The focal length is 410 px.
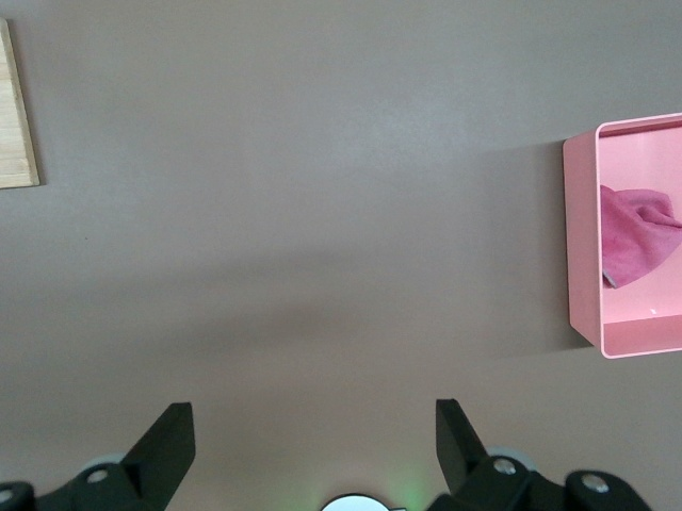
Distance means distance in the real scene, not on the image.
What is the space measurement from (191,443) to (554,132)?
649mm

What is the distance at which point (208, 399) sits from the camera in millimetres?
690

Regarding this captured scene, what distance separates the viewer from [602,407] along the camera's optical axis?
0.688 metres

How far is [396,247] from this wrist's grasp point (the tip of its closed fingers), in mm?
498

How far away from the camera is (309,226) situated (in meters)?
0.642

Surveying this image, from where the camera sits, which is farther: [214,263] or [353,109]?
[214,263]

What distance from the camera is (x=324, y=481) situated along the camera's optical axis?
0.715m

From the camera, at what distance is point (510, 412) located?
0.691 meters

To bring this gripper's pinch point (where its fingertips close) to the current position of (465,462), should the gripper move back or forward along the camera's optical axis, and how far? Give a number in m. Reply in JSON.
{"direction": "back", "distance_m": 0.050}

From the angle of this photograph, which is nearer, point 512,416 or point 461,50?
point 461,50

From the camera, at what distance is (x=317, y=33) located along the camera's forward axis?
596 millimetres

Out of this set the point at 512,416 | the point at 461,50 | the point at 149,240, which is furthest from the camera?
the point at 512,416

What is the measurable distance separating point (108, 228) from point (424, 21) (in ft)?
1.878

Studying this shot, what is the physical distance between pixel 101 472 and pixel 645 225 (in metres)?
0.694

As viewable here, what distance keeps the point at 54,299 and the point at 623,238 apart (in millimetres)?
894

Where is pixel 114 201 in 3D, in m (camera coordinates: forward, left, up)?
(0.637, 0.356, 0.086)

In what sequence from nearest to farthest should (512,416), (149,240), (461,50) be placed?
(461,50)
(149,240)
(512,416)

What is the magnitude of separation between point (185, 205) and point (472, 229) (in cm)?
44.6

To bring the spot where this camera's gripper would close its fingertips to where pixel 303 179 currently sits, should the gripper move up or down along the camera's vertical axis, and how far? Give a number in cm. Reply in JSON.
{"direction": "up", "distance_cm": 17.9}

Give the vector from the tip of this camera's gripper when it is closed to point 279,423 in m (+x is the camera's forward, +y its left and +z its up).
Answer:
(0.533, 0.097, -0.222)

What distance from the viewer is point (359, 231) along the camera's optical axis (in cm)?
64.3

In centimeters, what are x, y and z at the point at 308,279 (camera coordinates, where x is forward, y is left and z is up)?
(65.6, 5.5, -3.5)

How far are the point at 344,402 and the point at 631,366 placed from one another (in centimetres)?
47.9

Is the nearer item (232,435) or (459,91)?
(459,91)

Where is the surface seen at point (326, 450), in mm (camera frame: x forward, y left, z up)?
(705, 29, -333)

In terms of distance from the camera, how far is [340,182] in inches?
24.83

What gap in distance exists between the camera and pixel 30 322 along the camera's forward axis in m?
0.669
